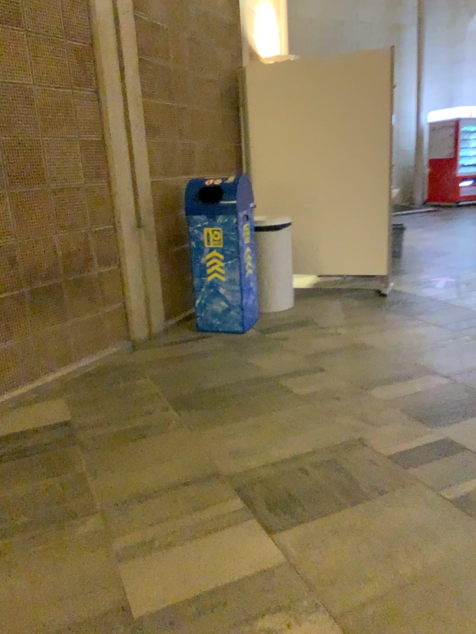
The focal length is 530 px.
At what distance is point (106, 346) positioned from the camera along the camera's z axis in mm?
3299

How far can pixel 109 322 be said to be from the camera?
3303 mm

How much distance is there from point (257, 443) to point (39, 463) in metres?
0.89

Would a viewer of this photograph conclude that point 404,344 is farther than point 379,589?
Yes

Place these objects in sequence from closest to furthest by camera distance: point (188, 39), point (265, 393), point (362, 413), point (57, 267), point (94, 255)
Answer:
point (362, 413), point (265, 393), point (57, 267), point (94, 255), point (188, 39)

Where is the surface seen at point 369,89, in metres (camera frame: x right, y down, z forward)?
(1.06, -1.76, 4.22)

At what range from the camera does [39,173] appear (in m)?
2.76

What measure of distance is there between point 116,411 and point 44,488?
640mm

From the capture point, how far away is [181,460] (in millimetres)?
2090

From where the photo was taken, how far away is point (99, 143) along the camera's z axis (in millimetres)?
3115

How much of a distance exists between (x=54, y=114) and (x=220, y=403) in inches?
69.3

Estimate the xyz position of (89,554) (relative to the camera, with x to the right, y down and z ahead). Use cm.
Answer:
(-45, 74, 160)

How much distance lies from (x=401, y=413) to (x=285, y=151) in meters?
2.93

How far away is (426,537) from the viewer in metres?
1.58

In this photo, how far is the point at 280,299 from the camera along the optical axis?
4137mm

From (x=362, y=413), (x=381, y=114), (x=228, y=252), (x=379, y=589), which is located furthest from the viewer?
(x=381, y=114)

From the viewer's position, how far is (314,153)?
14.8ft

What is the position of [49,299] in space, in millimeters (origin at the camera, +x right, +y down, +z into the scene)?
(-1025, -57, 2895)

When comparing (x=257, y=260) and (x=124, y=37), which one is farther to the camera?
(x=257, y=260)

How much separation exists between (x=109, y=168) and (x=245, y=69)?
2.06 meters

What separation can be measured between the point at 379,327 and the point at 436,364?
2.42 feet

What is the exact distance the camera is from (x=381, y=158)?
4.35 meters

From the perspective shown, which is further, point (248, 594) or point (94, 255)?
point (94, 255)
